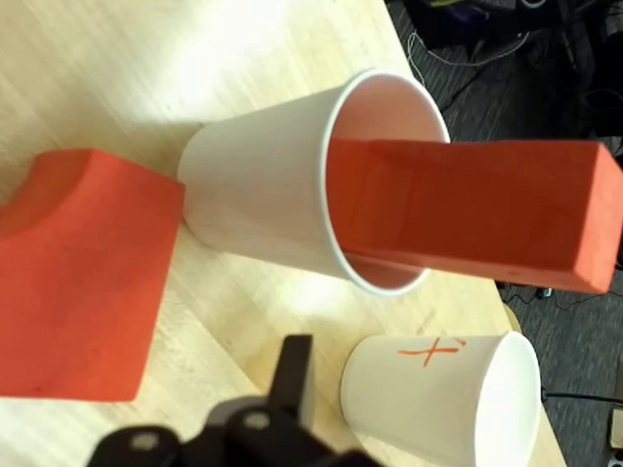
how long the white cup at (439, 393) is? roughly 11.0 cm
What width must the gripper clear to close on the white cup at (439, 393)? roughly 6.7 cm
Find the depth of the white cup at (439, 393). roughly 30.0 cm
